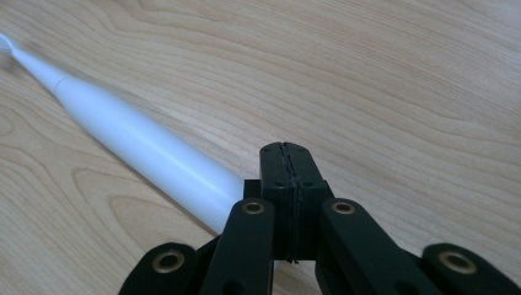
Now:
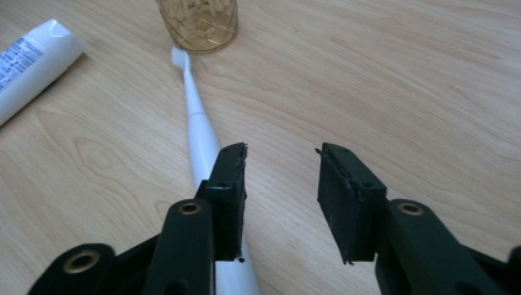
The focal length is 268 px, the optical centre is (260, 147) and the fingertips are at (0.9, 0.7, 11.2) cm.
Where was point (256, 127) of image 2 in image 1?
[205, 65]
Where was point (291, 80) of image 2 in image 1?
[249, 7]
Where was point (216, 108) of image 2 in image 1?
[154, 48]
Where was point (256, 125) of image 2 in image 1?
[205, 63]
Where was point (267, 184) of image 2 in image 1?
[221, 133]
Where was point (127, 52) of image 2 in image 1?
out of view
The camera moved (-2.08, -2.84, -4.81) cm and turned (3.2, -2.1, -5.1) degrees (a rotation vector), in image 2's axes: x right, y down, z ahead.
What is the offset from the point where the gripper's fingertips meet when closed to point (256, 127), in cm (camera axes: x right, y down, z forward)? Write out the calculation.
Same point in image 1: (205, 65)
Lens distortion: small
With the camera's turn undone = (205, 65) rotated by (-3.2, 2.1, 5.1) degrees = (223, 78)
Parallax in y = 78 - 127 = -49 px
Pixels from centre = 78 - 147 = -69 px
Depth = (focal length * move down - pixels from centre * move ahead) / parallax = (268 * (-2.84) - (-69) * (-4.81)) / (-49) = (-761.12 - 331.89) / (-49) = -1093.01 / (-49) = 22.3 cm
Right of the camera = (x - centre x) * depth / focal length = (256 - 260) * 22.3 / 268 = -0.3 cm
Down from the camera = (y - centre y) * depth / focal length = (127 - 147) * 22.3 / 268 = -1.7 cm
From the fingertips = (right, down, depth) - fingertips = (-0.3, -1.7, 22.3) - (0.9, 0.7, 11.2) = (-1.2, -2.4, 11.1) cm
Is that point where the fingertips would close? no
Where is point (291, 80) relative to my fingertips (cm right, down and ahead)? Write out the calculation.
Same point in image 1: (249, 7)
Lens distortion: small
With the camera's turn undone = (249, 7) rotated by (-3.2, 2.1, 5.1) degrees = (270, 26)
Parallax in y = 26 - 80 = -54 px
Pixels from centre = 26 - 147 = -121 px
Depth = (focal length * move down - pixels from centre * move ahead) / parallax = (268 * (-2.84) - (-121) * (-4.81)) / (-54) = (-761.12 - 582.01) / (-54) = -1343.13 / (-54) = 24.9 cm
Right of the camera = (x - centre x) * depth / focal length = (291 - 260) * 24.9 / 268 = 2.9 cm
Down from the camera = (y - centre y) * depth / focal length = (80 - 147) * 24.9 / 268 = -6.2 cm
From the fingertips = (right, down, depth) - fingertips = (2.9, -6.2, 24.9) - (0.9, 0.7, 11.2) = (2.0, -6.9, 13.7) cm
Is that point where the fingertips would close? no
